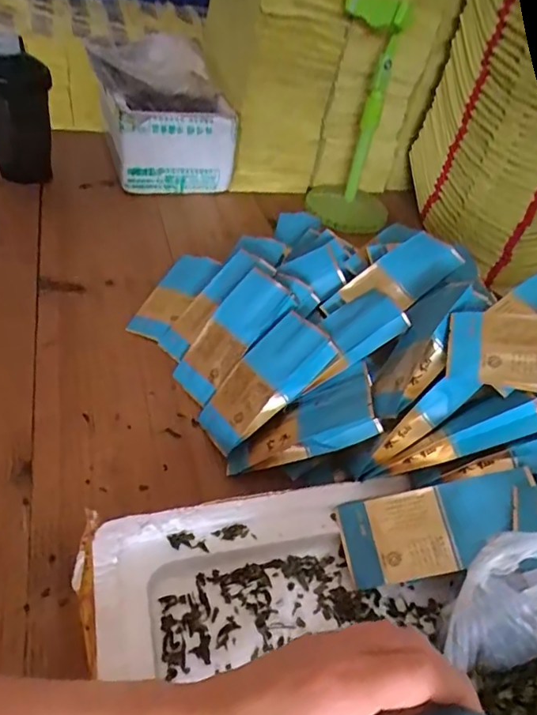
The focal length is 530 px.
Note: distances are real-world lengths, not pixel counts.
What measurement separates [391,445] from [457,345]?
87 millimetres

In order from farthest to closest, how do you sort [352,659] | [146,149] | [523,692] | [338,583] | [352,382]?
[146,149]
[352,382]
[338,583]
[523,692]
[352,659]

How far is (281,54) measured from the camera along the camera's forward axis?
0.726 metres

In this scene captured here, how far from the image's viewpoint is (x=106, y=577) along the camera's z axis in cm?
31.0

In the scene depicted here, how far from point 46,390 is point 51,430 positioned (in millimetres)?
44

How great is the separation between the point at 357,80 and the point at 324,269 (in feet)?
1.375

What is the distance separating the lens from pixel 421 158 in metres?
0.845

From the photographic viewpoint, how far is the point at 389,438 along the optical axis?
38.8 centimetres

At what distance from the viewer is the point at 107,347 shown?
52.3 centimetres

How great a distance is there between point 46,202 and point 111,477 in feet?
1.595

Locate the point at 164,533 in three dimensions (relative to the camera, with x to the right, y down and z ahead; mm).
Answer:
(-67, 113, 336)

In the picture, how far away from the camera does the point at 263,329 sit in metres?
0.471

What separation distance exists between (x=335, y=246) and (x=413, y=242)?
0.263 ft

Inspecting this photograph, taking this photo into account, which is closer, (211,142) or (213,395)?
(213,395)

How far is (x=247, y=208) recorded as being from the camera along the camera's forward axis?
0.815m

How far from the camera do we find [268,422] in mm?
435

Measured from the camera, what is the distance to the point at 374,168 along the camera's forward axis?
0.896 meters

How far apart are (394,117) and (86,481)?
0.722 meters

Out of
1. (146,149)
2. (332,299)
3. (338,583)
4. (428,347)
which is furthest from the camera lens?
(146,149)

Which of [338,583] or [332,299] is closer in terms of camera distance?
[338,583]

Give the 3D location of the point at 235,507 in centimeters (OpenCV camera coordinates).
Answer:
(-2.2, 10.2, 35.3)

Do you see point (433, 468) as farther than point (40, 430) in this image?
No

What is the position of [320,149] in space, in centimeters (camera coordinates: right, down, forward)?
(8.2, -32.6, 83.8)
